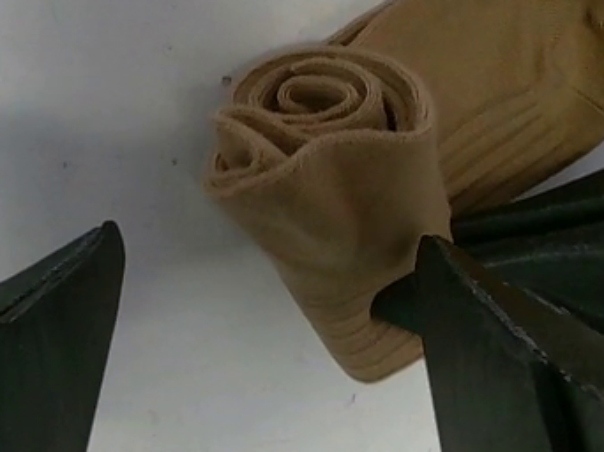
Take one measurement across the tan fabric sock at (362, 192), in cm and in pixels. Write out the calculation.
Actual size ~ 4.4 cm
Opposite edges: (273, 261), (435, 138)
Apparent size = sqrt((435 - 273)**2 + (261 - 138)**2) = 203 px
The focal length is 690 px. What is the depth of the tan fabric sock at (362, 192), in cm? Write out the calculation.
Distance = focal length * actual size / apparent size = 690 * 4.4 / 203 = 15.0 cm
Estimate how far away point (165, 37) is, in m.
0.153
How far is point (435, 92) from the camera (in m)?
0.185
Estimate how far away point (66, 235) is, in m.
0.160
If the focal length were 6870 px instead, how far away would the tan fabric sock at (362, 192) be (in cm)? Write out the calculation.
Distance = focal length * actual size / apparent size = 6870 * 4.4 / 203 = 148.9 cm
